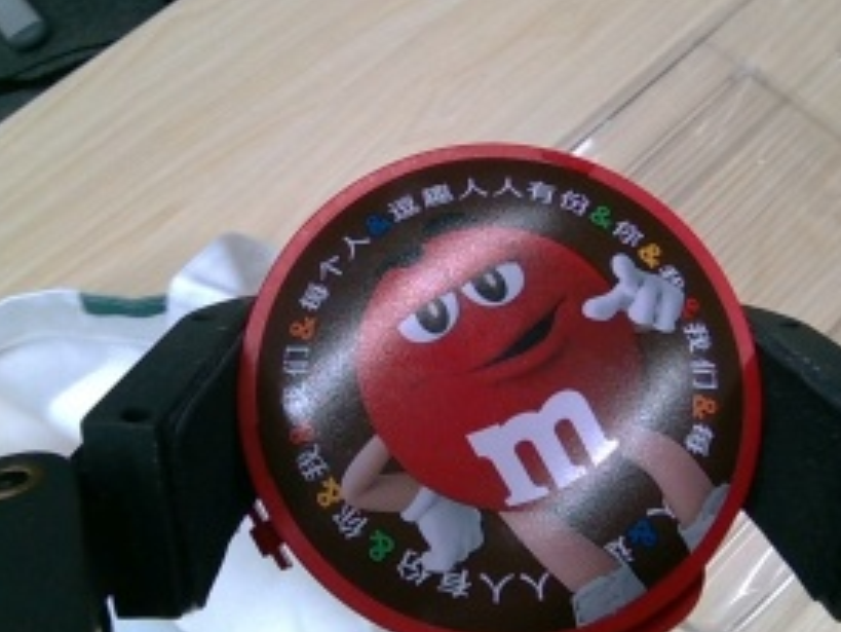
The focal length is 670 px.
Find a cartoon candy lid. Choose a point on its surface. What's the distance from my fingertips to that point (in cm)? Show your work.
Where the fingertips would meet: pixel (501, 383), depth ≈ 11.2 cm
Cartoon candy lid: pixel (500, 368), depth ≈ 8.2 cm
Ahead = object depth - fingertip depth = 8.2 - 11.2 = -3.0 cm
Right of the fingertips ≈ -0.3 cm
Down from the fingertips ≈ -0.4 cm
Straight-line distance = sqrt(ahead^2 + right^2 + down^2) = sqrt((-3.0)^2 + (-0.3)^2 + (-0.4)^2) = 3.0 cm
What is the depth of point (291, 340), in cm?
8.4
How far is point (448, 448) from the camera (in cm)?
8.1
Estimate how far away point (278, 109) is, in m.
0.363
